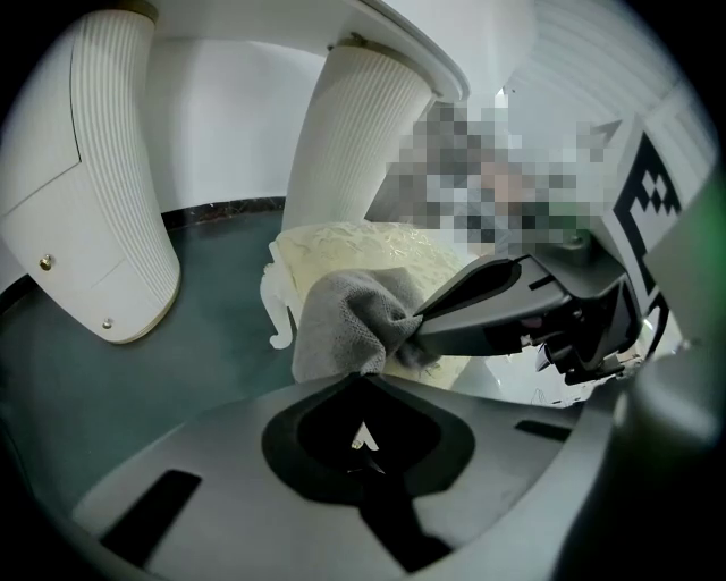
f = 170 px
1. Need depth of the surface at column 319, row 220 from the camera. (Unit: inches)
Approx. 19.3 in
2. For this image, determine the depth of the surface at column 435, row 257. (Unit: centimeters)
Approx. 27.2 cm
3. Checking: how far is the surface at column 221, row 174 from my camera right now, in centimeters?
Approx. 50.7 cm
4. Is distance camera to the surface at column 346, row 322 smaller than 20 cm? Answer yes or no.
Yes
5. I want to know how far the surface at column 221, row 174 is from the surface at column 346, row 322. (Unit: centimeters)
Approx. 84.1 cm
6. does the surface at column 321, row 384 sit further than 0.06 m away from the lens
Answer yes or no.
Yes
